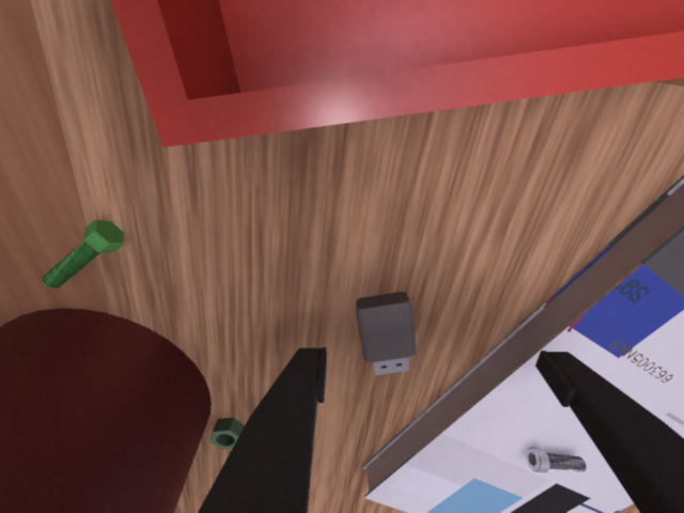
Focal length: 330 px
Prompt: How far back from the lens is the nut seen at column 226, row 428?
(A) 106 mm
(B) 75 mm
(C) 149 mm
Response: (C)

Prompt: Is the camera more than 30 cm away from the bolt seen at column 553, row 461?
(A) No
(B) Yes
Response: (A)

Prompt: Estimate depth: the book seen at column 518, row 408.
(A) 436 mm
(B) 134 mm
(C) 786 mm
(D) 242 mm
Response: (B)

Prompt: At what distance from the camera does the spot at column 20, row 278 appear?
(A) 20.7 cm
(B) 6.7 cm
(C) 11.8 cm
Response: (C)

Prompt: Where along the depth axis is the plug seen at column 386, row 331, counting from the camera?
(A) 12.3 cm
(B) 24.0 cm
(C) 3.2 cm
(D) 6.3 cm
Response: (A)

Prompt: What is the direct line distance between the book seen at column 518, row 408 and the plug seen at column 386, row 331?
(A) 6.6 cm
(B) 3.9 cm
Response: (A)

